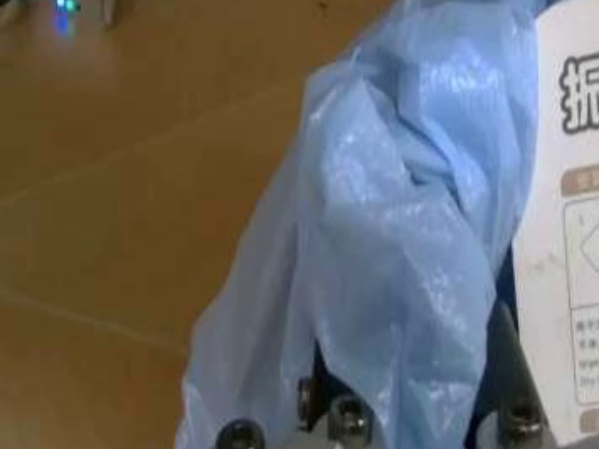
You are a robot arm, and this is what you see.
Q1. Please report the distance between the lens and the spot at (x=130, y=148). (Unit: cm)
A1. Roughly 47 cm.

Q2. From the spot at (x=164, y=222), how far is the spot at (x=569, y=219)? (Unit: cm)
A2. Roughly 38 cm.

Q3. i need the depth for the spot at (x=137, y=42)
(Unit: cm)
A3. Roughly 52 cm.

Q4. distance camera the spot at (x=219, y=192)
(Unit: cm)
A4. Roughly 48 cm.

Q5. From where this photo was taken, how far away is the spot at (x=569, y=219)? (Unit: cm)
A5. Roughly 11 cm.

Q6. Let me know the depth of the spot at (x=290, y=63). (Unit: cm)
A6. Roughly 57 cm.

Q7. Could you estimate how far the spot at (x=246, y=61) is from the camera? (Unit: cm)
A7. Roughly 55 cm.

